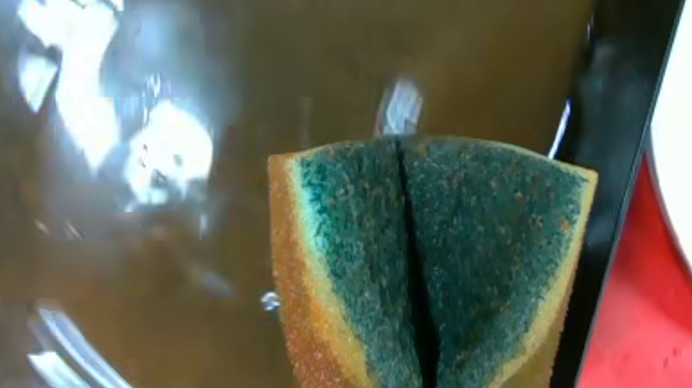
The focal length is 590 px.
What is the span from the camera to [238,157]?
0.516 ft

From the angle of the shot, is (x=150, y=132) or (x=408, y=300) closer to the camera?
(x=408, y=300)

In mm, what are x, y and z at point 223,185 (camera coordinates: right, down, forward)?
(-31, -2, 157)

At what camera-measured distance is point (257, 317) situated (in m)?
0.16

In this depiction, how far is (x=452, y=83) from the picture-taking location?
155mm

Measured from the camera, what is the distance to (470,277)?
9.0 cm

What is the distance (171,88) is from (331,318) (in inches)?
3.58

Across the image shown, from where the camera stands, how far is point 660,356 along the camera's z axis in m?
0.16

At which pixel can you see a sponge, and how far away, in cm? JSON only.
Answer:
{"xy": [430, 272], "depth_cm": 9.3}

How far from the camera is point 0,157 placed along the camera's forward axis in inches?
6.22

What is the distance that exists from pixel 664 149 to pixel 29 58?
16.4 cm

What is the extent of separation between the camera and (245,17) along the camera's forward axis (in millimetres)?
156

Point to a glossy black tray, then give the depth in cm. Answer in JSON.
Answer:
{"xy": [124, 343], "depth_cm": 15.9}

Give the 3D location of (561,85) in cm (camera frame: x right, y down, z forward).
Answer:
(5.9, -3.0, 15.5)

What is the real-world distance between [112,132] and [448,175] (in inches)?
3.79

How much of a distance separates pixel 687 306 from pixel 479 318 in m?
0.11

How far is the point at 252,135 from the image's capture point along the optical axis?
6.18 inches

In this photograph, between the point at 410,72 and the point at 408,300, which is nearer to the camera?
the point at 408,300
